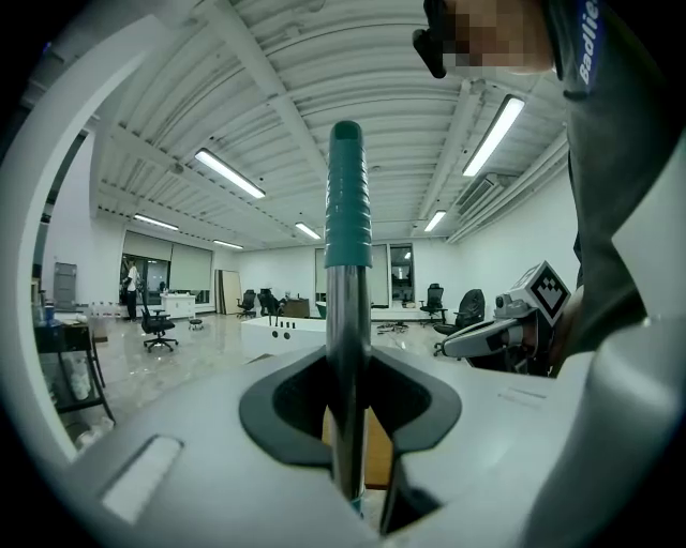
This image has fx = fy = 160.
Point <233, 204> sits 2.58 meters from the camera.
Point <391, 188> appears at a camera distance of 2.64 meters.
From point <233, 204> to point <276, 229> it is 1.42 meters.
